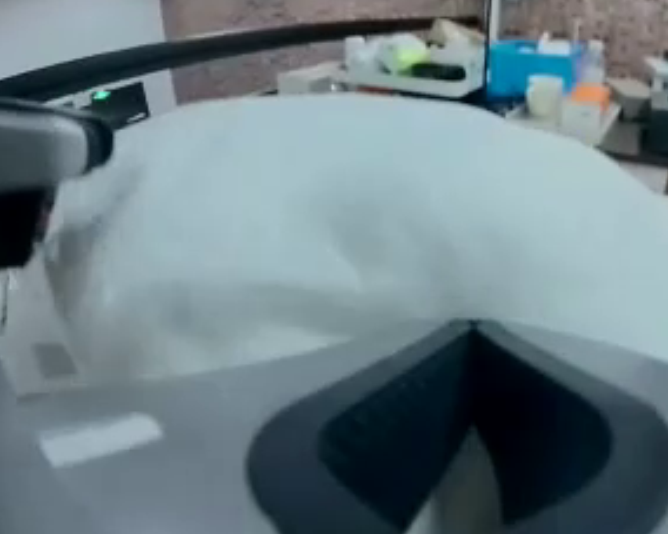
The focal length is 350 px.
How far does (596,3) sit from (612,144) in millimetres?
2207

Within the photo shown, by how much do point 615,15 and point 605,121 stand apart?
2.132 meters

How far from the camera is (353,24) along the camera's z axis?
1.335 metres

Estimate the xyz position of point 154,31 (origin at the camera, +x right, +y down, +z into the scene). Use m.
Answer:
(-3.318, -3.540, 5.240)

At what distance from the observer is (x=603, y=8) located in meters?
1.498

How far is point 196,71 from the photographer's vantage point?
515.7 cm

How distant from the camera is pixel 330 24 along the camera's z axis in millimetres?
1248

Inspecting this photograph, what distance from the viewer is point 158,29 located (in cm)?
526.9

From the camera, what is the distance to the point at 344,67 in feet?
2.830

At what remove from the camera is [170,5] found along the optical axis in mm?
4888

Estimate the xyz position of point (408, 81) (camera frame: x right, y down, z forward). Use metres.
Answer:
(0.148, -0.414, 0.718)

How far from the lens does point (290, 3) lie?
3.338 metres
